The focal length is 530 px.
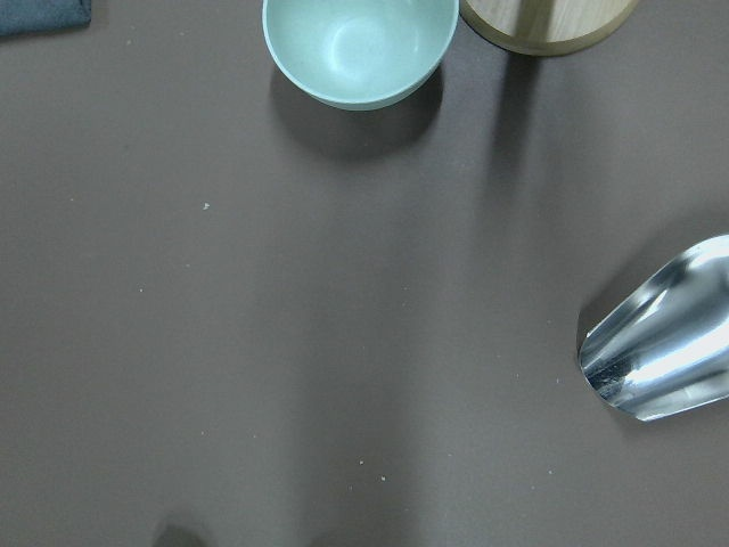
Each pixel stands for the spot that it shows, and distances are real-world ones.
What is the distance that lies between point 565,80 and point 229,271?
29.3 cm

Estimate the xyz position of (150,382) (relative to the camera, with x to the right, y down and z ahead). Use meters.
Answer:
(-0.167, 0.086, 0.409)

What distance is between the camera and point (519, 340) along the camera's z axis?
0.380 meters

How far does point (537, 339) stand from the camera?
1.244 ft

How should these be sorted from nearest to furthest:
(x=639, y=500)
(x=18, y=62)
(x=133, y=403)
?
1. (x=639, y=500)
2. (x=133, y=403)
3. (x=18, y=62)

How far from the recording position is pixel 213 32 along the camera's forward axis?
1.408 ft

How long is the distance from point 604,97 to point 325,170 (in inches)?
8.45

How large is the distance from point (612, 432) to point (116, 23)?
503 millimetres

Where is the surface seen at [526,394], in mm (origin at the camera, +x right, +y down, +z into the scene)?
(115, 88, 377)

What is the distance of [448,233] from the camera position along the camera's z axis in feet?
1.290

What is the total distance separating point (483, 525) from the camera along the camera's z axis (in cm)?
37.2

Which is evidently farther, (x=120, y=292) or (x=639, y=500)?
(x=120, y=292)

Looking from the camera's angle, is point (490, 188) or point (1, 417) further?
point (1, 417)

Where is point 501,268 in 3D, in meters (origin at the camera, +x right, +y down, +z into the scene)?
(0.100, -0.002, 0.386)

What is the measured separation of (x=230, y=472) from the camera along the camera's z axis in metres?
0.395

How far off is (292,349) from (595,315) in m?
0.222

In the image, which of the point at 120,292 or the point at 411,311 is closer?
the point at 411,311

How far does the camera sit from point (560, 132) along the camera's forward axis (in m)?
0.391

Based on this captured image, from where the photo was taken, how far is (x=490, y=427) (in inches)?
14.86

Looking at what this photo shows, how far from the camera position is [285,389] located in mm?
396

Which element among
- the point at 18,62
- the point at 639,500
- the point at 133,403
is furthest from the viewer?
the point at 18,62

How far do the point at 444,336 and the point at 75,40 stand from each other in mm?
392

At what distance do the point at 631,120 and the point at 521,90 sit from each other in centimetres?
8.3
